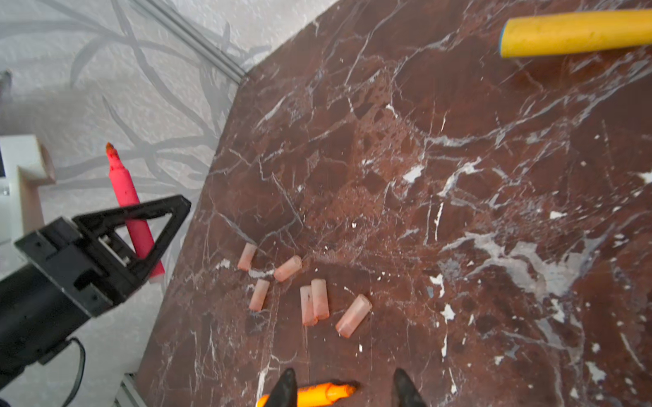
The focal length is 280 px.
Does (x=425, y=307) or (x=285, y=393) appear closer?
(x=285, y=393)

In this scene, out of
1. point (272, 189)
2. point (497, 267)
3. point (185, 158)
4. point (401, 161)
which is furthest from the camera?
point (185, 158)

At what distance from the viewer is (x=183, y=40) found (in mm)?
735

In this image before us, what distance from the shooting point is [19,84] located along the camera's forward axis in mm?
537

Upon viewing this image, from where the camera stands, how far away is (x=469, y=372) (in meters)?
0.176

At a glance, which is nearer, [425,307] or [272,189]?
[425,307]

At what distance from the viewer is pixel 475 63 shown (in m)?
0.269

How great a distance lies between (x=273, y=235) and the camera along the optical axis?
39.8 centimetres

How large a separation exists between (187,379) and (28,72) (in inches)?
23.07

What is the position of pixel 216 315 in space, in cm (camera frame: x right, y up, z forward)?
(-16.6, -16.1, 42.4)

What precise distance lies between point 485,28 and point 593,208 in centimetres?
19.8

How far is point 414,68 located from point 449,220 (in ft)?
0.609

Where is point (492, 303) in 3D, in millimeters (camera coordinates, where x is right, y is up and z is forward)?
(114, -65, 183)

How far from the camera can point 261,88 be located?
2.114ft

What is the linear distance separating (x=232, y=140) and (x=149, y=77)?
0.238 m

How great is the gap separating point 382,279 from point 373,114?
19.1 centimetres

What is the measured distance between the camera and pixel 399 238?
254mm

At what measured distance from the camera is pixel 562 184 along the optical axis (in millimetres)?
181

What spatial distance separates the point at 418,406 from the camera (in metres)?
0.069

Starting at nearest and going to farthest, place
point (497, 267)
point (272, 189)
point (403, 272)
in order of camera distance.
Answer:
point (497, 267) < point (403, 272) < point (272, 189)

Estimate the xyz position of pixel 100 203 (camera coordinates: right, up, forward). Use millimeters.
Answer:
(-458, -1, 596)

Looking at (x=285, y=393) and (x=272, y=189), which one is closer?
(x=285, y=393)

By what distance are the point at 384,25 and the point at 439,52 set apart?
12.9 cm
